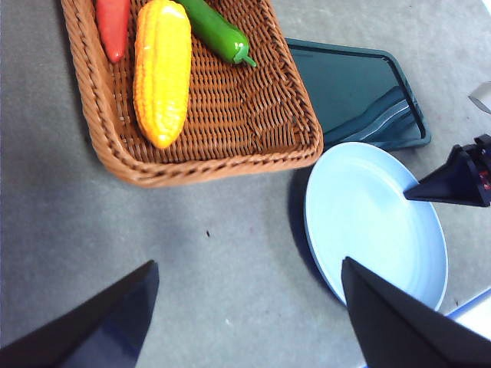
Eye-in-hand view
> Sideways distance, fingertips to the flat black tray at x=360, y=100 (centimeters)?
15.0 centimeters right, approximately.
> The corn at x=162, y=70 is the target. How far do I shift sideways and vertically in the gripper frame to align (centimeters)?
To line the gripper up with the corn at x=162, y=70 in its own frame, it should move 7.1 centimeters left and 5.8 centimeters up.
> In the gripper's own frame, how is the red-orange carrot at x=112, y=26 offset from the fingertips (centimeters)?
It's 11.7 centimeters left, 9.2 centimeters up and 21.6 centimeters forward.
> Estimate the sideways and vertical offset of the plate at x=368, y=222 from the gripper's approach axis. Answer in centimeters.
To center the plate at x=368, y=222 on the tool axis, the gripper moves 13.3 centimeters right and 11.0 centimeters down.
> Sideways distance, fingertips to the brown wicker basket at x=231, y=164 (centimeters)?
1.6 centimeters left, approximately.
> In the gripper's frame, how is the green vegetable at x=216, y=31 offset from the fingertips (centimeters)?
The fingertips will meet the green vegetable at x=216, y=31 after a gripper-frame move of 3.5 centimeters left, 9.1 centimeters up and 26.9 centimeters forward.
